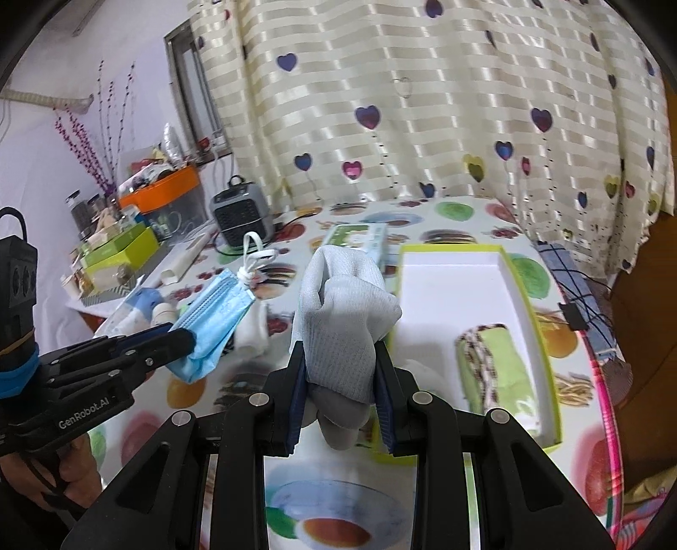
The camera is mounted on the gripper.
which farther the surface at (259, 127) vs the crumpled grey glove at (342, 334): The surface at (259, 127).
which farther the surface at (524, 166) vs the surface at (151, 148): The surface at (151, 148).
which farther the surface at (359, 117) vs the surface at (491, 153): The surface at (359, 117).
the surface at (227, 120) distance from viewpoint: 0.534 m.
